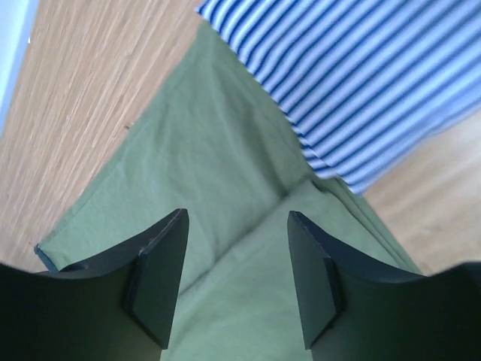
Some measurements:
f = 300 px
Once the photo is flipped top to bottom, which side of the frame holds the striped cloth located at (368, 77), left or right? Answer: right
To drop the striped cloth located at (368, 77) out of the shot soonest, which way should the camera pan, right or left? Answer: left
